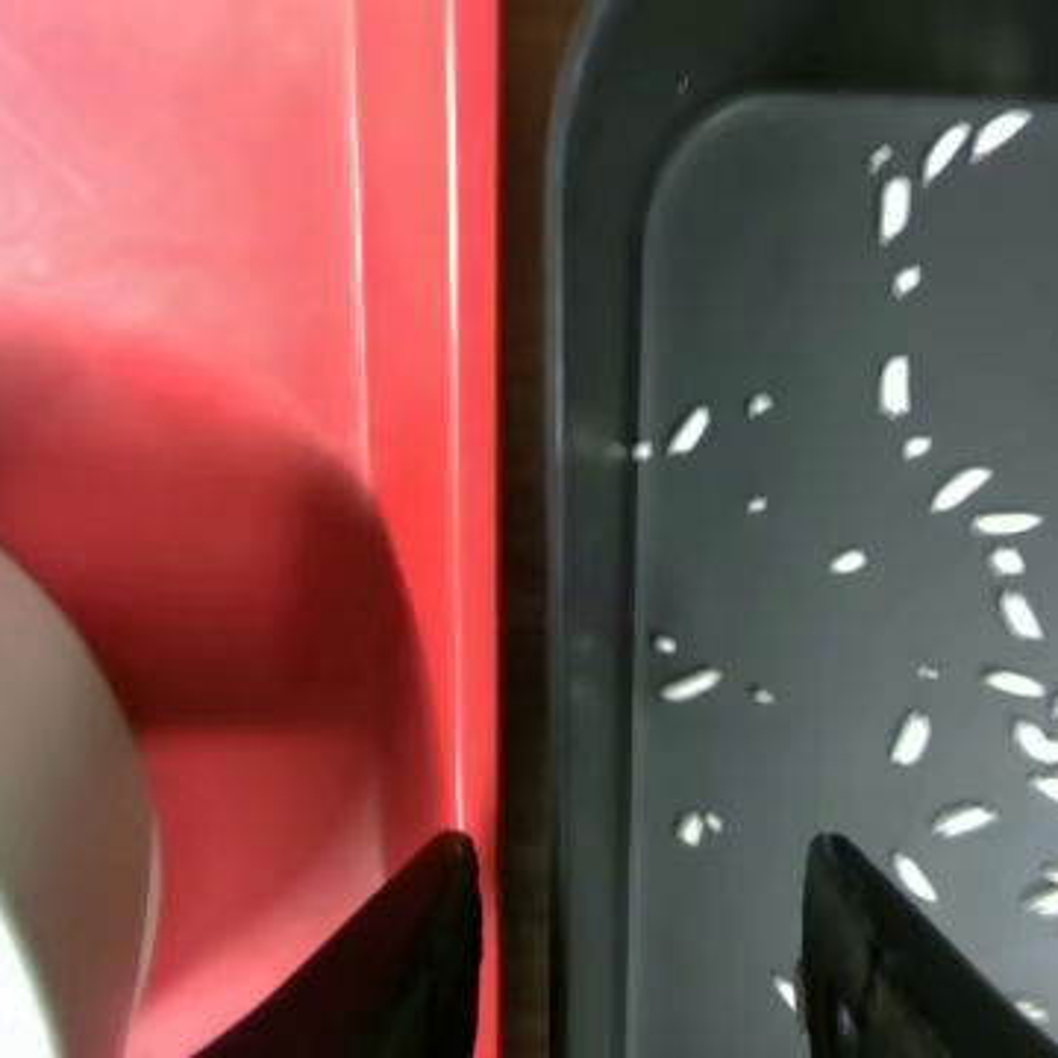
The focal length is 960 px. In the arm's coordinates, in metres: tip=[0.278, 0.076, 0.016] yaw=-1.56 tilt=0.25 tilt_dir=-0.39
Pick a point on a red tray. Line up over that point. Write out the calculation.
Red tray: pixel (104, 218)
Spot straight below the gripper: (620, 767)
Gap right in the picture ≈ -0.052 m
Gap up in the picture ≈ 0.065 m
Picture right, in the arm's axes = (cos(yaw), sin(yaw)) = (cos(-1.56), sin(-1.56)) = (0.011, -1.000)
Picture up, in the arm's axes = (-sin(yaw), cos(yaw)) = (1.000, 0.011)
Move = gap right × picture right + gap up × picture up = -0.052 × (0.011, -1.000) + 0.065 × (1.000, 0.011) = (0.064, 0.053) m
New position = tip + move = (0.278, 0.076) + (0.064, 0.053) = (0.342, 0.129) m
Length of the move = √(0.064² + 0.053²) = 0.083 m
Lined up before the move (within 0.02 m)? 0.083 ≥ 0.02, so no
